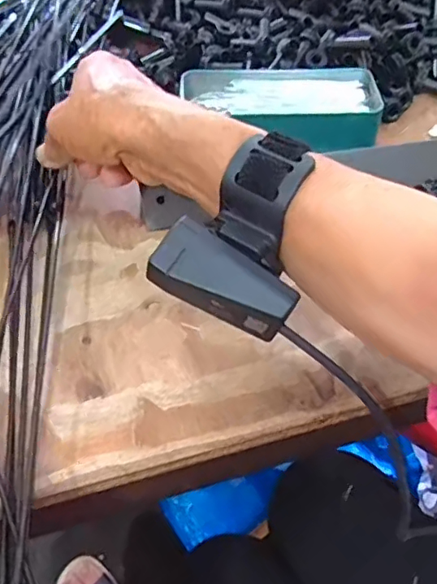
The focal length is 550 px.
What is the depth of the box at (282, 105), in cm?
43.8
